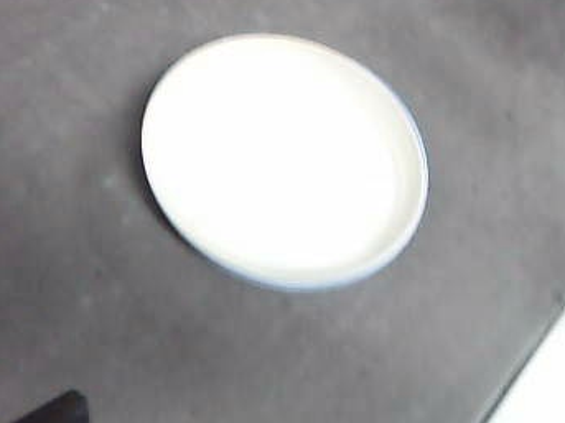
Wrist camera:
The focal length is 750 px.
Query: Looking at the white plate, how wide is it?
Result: 20.5 centimetres
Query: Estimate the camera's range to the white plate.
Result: 54.8 centimetres
